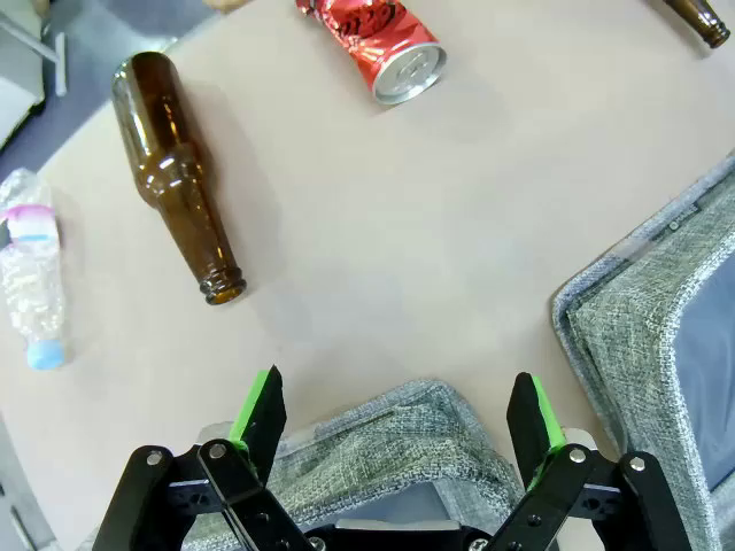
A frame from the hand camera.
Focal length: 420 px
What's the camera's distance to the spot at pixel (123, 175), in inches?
The spot at pixel (123, 175) sits about 11.1 inches away.

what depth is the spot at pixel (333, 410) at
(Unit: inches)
Looks like 9.5 inches.

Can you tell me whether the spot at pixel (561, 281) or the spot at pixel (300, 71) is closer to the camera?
The spot at pixel (561, 281) is closest.

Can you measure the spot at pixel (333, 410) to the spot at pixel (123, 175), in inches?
My estimate is 9.4 inches.

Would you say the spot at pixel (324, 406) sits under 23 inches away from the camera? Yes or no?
yes

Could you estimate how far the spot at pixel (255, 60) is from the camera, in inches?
The camera is 10.7 inches from the spot at pixel (255, 60).

